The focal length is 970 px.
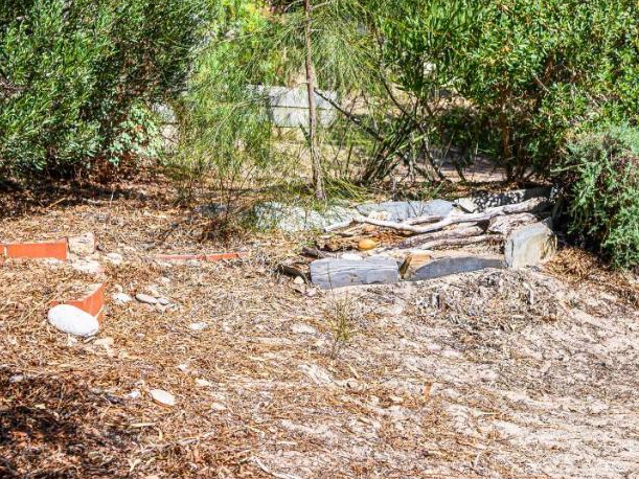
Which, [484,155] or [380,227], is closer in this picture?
[380,227]

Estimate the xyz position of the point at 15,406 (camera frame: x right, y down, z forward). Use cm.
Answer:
(-99, 54, 335)

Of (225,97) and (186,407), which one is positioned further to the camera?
(225,97)

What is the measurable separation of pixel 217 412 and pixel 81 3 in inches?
138

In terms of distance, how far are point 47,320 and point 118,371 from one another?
576 millimetres

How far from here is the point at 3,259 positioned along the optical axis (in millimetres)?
5174

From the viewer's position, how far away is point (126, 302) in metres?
5.02

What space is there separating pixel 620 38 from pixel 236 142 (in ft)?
9.73

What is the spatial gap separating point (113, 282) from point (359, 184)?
294 cm

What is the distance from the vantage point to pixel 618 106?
274 inches

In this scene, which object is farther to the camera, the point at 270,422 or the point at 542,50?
the point at 542,50

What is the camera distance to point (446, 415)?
437 centimetres

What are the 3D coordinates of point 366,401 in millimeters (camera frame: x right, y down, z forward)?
(214, 714, 4346)

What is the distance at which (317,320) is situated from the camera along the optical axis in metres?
5.33

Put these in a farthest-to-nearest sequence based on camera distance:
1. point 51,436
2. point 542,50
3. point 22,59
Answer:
point 542,50
point 22,59
point 51,436

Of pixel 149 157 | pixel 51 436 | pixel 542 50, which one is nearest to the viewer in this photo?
pixel 51 436

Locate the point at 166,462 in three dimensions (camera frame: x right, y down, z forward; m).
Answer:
(-0.47, 0.70, 3.17)

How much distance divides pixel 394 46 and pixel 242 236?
1.94m

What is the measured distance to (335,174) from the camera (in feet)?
25.5

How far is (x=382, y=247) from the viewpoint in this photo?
20.9 ft

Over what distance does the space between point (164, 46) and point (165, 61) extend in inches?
4.3

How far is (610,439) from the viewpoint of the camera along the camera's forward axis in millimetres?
4265

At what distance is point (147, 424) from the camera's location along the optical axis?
3.43m
